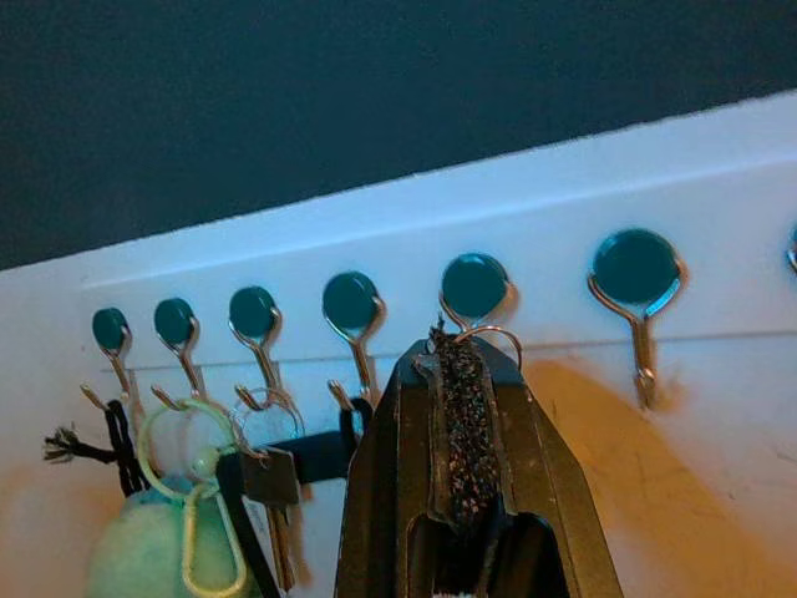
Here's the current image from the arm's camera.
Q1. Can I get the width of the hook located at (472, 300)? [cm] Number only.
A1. 2.1

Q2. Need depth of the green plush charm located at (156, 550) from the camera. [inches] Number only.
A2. 7.2

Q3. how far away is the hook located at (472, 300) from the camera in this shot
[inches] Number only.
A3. 5.6

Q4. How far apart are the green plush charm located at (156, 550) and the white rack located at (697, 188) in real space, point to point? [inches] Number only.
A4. 8.3

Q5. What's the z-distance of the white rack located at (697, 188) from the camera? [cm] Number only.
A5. 11.6

